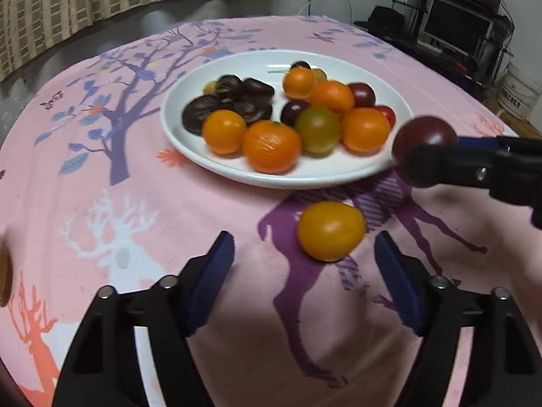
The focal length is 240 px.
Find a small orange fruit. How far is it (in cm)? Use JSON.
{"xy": [331, 230], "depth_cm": 12.5}
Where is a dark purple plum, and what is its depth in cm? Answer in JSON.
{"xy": [424, 138], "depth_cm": 10.8}
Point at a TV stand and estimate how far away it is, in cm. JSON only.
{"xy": [455, 64], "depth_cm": 83.2}
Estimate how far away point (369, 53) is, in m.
0.422
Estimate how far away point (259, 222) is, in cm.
15.8
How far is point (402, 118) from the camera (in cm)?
22.6
